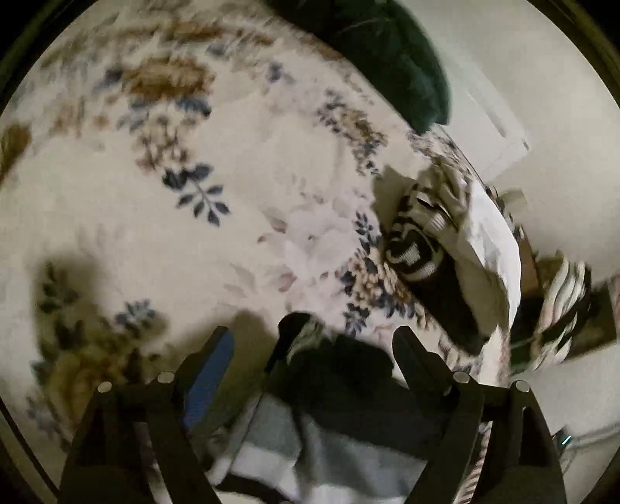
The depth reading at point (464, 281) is 30.1 cm.
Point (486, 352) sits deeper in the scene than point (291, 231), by 17.3 cm.
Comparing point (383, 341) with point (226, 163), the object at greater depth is point (383, 341).
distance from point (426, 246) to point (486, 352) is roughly 37.7 cm
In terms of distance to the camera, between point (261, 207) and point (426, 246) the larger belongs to point (426, 246).
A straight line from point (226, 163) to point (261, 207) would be 6.7 cm long.
